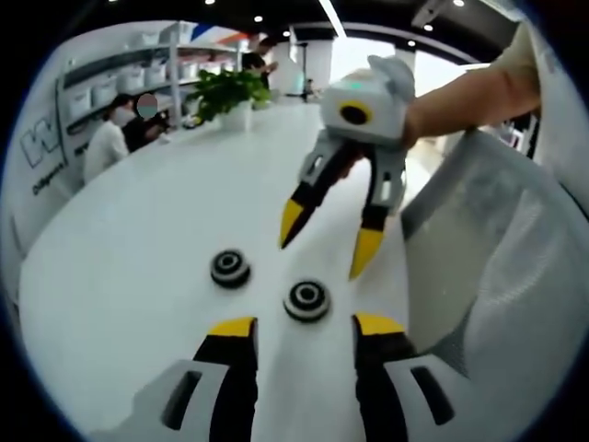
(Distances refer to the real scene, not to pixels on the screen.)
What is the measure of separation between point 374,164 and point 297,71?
2234 mm

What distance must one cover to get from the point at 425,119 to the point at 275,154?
1.248 ft

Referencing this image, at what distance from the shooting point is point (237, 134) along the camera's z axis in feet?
2.202

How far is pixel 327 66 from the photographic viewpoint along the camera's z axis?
12.340 feet

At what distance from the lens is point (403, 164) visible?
0.157 meters

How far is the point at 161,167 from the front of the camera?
478 millimetres

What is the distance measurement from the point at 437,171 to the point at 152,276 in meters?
0.425

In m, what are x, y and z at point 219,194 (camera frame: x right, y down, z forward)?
(-0.148, -0.058, 0.332)

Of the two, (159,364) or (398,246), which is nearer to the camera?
(159,364)

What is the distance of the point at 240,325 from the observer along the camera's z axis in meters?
0.093

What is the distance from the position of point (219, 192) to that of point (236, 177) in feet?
0.207

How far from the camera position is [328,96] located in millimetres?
131

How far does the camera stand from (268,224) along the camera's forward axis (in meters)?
0.270

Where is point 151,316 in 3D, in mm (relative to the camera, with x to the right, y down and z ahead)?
(-164, 99, 152)

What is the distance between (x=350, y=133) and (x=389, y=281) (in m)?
0.161

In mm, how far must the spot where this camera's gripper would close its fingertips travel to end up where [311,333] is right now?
56

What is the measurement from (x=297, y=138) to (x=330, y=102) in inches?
19.91

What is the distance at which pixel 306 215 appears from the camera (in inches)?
7.69

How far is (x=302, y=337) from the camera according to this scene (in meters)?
0.154

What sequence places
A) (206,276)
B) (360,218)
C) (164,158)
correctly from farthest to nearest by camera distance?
(164,158)
(360,218)
(206,276)

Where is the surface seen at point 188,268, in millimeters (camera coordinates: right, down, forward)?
(-137, 51, 207)

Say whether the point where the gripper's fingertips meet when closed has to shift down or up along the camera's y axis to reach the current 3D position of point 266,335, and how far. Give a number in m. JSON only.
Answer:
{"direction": "down", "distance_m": 0.040}

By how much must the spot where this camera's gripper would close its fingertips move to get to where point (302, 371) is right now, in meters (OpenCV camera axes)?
(-0.002, 0.062, 0.014)

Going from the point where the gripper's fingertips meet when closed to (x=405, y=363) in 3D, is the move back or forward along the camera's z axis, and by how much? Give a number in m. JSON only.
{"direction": "back", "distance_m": 0.062}

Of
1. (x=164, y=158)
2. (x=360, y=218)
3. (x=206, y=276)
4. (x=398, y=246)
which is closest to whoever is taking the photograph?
(x=206, y=276)

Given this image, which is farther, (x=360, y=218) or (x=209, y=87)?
(x=209, y=87)

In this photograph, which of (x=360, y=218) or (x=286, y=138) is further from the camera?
(x=286, y=138)
